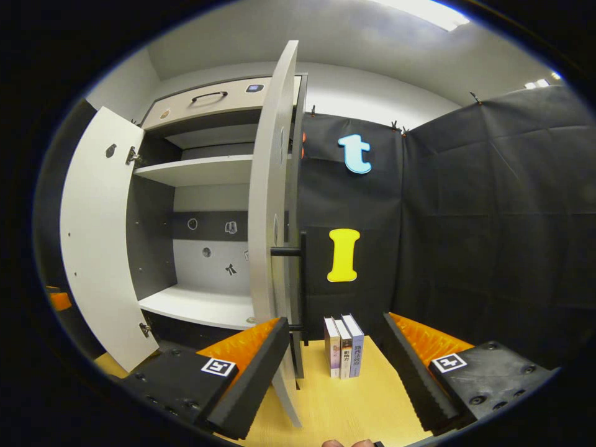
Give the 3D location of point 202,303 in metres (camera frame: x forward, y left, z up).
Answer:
(0.560, 0.328, -0.291)

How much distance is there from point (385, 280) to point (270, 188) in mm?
1092

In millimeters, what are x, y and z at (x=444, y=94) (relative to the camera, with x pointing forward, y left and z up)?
(1543, -1822, 2023)

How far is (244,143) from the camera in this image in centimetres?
70.5

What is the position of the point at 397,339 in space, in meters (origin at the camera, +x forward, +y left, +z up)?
(0.090, -0.056, -0.080)

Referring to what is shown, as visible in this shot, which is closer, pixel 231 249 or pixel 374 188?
pixel 231 249

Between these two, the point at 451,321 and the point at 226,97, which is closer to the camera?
the point at 226,97

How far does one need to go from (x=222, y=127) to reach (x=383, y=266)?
1099 mm

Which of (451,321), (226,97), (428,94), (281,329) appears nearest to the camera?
(281,329)

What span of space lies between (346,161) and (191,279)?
102.3 centimetres

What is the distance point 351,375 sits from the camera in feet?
1.65

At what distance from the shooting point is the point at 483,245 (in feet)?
1.71

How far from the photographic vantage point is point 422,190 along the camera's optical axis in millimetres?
900

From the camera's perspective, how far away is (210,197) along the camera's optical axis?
0.73 meters

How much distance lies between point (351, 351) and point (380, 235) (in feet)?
2.44

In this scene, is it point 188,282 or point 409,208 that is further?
point 409,208

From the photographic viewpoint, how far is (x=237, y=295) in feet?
2.19

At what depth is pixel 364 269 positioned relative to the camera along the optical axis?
1.04 metres

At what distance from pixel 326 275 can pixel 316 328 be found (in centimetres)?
37.9

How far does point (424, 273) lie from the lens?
32.66 inches

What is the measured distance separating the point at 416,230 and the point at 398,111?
1140 millimetres

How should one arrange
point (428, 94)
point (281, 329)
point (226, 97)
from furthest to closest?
point (428, 94)
point (226, 97)
point (281, 329)

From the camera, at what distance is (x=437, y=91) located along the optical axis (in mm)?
1566
